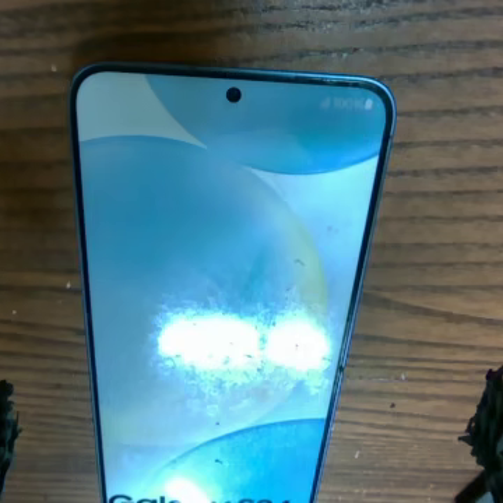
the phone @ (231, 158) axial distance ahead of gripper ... 0.04 metres
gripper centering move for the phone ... right by 0.00 metres and up by 0.04 metres
